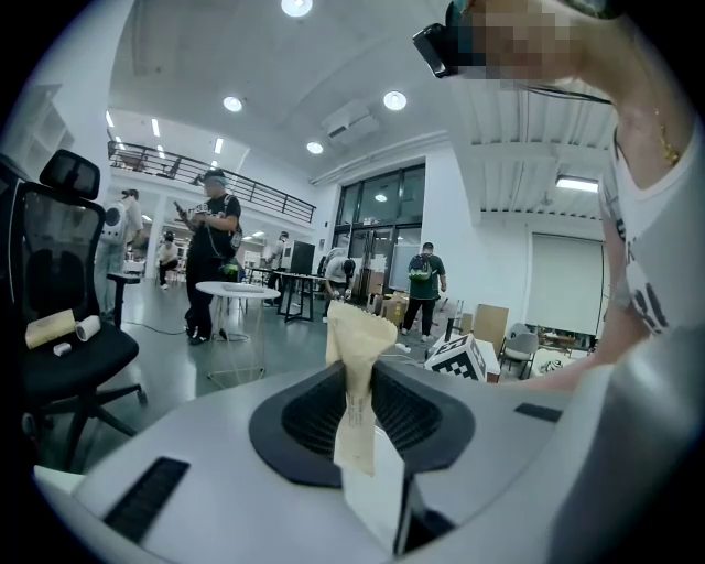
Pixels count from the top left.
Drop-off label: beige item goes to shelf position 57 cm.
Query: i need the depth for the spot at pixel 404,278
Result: 14.2 feet
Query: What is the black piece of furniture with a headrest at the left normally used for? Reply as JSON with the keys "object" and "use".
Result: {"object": "office chair", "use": "sitting on, usually at a desk"}
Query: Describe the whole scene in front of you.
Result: My black gripper fingers are in the foreground with a crumpled beige item between them. Beyond them is a spacious room with several people standing around, a black office chair on the left, and tables and boxes further back. A person in a white sleeveless top is close by on the right.
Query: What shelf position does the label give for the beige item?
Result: The label gives a shelf position of 57 cm.
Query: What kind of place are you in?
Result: I'm in a large, bright indoor hall with high ceilings and an upper level behind a railing.
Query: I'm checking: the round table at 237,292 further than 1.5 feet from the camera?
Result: yep
